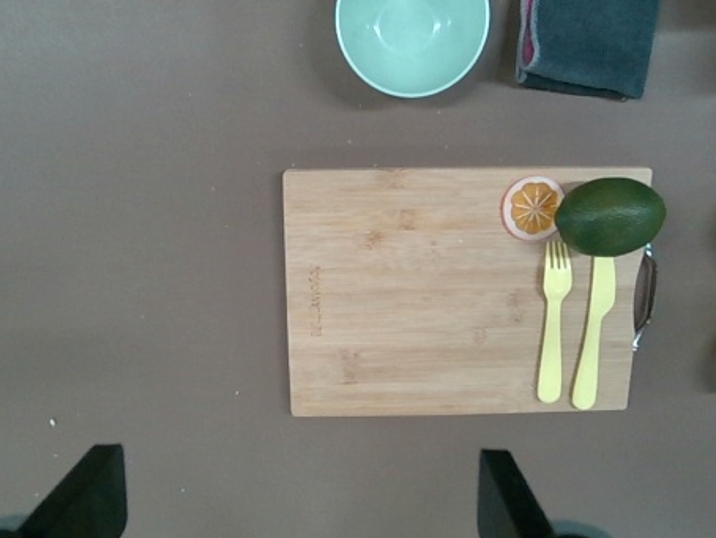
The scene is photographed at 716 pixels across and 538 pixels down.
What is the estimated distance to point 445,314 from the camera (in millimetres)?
572

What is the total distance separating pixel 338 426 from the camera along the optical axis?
614 mm

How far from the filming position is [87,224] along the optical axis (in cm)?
55.4

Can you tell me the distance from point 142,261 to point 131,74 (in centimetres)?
16.8

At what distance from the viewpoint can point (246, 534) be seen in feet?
2.120

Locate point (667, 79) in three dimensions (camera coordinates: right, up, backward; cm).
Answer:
(27.2, 16.7, -53.1)

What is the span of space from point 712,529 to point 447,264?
0.416 meters

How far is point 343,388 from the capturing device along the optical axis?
58.8 centimetres

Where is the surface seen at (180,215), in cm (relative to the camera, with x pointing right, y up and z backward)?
(-16.2, 4.9, -55.4)

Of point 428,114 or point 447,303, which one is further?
point 447,303

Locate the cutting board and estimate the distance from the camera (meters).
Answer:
(470, 289), 0.566 meters

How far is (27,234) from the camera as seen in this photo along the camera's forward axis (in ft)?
1.820

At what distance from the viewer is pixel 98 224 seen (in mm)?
554

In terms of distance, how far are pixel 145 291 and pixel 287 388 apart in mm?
165

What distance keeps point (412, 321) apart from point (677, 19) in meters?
0.350

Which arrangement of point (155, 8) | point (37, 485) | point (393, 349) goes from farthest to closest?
point (37, 485) → point (393, 349) → point (155, 8)

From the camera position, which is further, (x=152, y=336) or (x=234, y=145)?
(x=152, y=336)

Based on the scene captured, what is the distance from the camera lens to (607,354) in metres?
0.587
